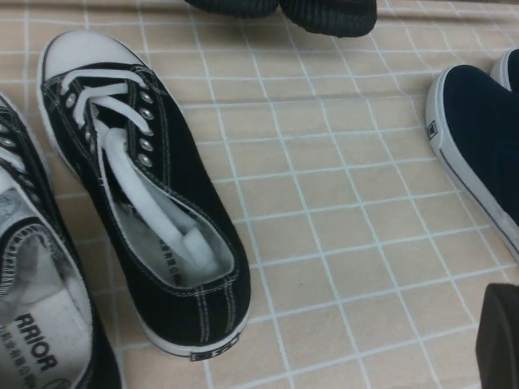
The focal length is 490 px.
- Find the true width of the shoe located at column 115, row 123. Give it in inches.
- My estimate is 3.0 in.
